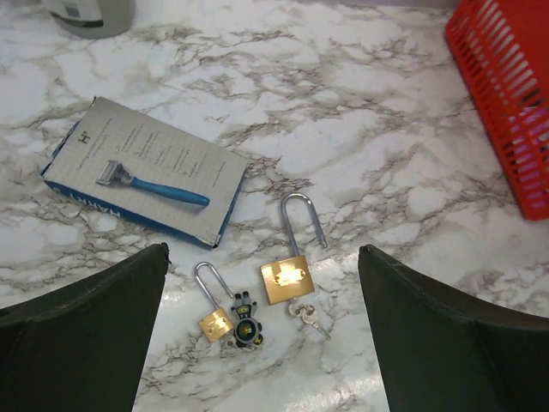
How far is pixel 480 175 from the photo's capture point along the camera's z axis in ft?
1.735

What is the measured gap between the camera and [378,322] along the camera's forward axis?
0.399ft

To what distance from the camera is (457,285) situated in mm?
456

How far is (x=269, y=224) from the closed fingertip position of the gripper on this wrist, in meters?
0.270

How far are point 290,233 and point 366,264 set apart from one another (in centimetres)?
27.8

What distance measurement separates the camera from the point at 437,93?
565 millimetres

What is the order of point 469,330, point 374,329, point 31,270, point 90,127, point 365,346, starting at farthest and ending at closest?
point 365,346 > point 90,127 > point 31,270 > point 374,329 > point 469,330

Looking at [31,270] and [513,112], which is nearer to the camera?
[31,270]

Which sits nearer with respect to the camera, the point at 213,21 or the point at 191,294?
the point at 191,294

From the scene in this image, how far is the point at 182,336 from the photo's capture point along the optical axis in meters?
0.356

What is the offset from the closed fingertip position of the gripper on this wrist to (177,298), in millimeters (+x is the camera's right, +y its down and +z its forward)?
(-102, 78, 217)

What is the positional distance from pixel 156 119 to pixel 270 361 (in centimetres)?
30.4

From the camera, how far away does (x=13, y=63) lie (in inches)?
15.96

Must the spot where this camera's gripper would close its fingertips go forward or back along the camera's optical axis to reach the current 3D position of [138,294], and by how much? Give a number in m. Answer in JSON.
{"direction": "back", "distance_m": 0.031}

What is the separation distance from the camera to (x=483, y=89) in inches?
21.64

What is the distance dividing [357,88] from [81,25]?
1.277 feet

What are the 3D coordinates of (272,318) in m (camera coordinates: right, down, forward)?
(-0.005, 0.123, 0.384)

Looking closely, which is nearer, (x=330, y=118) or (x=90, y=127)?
(x=90, y=127)

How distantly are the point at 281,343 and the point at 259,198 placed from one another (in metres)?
0.174

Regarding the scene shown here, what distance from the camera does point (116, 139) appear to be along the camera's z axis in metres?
0.373

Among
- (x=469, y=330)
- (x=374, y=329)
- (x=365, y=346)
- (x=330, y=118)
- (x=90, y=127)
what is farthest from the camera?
(x=330, y=118)

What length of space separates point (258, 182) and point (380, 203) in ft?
0.568

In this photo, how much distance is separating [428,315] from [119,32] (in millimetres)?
520

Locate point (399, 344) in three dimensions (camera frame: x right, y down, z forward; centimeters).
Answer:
(3.7, 4.1, 10.1)

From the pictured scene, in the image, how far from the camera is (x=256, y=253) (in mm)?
403

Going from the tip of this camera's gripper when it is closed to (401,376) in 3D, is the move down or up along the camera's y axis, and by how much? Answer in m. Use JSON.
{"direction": "down", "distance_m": 0.031}

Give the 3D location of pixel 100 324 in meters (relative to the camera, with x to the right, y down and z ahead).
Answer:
(-0.050, 0.032, 0.094)
